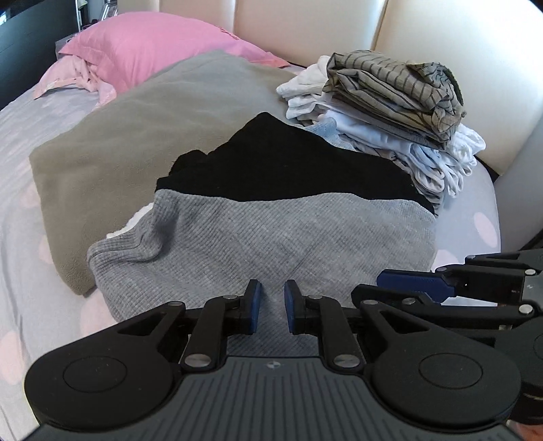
<question>Camera distance of the surface at (96, 106)? Reply in plain English.</question>
<answer>About 460 millimeters.</answer>
<question>Report the depth value at the surface at (220, 357). Reply in plain English.</question>
<answer>63 millimeters from the camera.</answer>
<question>Say which is nearer to the lens: the surface at (126, 48) or the surface at (344, 88). Reply in plain English.</question>
<answer>Going with the surface at (344, 88).</answer>
<question>Estimate the extra distance from the camera to the surface at (284, 77) compared with the surface at (222, 316). Reply in plain English.</question>
<answer>Looks like 344 millimeters.</answer>
<question>Give the 3D distance separating the surface at (284, 77) and the surface at (220, 357). Reply in plain English.</question>
<answer>Estimated: 483 millimeters.</answer>
<question>Work out how far the surface at (96, 236) is from the camera's viewpoint. Reply in plain English.</question>
<answer>The camera is 217 millimeters from the surface at (96, 236).</answer>
<question>Estimate the true distance between the surface at (96, 106) and the surface at (222, 316). Reply in plain English.</question>
<answer>My estimate is 651 millimeters.</answer>
